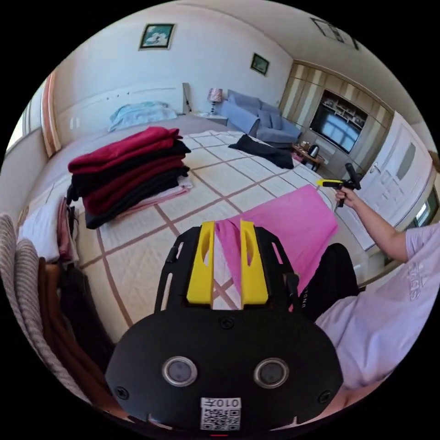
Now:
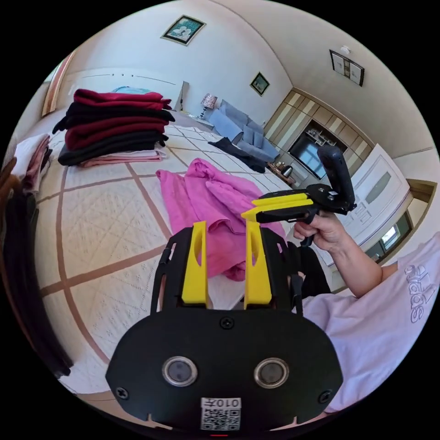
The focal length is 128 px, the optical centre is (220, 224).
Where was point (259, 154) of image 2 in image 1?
[281, 137]
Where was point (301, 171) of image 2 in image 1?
[327, 147]
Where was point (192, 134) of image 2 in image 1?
[209, 140]
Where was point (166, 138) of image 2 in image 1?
[187, 169]
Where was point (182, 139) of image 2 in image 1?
[202, 151]
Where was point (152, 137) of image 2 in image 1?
[173, 174]
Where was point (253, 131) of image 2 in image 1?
[269, 114]
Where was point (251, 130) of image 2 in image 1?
[266, 113]
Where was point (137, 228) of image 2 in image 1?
hidden
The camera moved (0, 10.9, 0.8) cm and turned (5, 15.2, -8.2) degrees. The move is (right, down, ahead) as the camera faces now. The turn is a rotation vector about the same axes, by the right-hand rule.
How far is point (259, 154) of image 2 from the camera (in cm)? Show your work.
Match in image 1: (281, 137)
Lens distortion: too large to triangulate
Estimated depth ≈ 245.2 cm
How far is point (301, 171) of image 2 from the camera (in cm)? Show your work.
Match in image 1: (327, 147)
Lens distortion: too large to triangulate
Estimated depth ≈ 296.8 cm
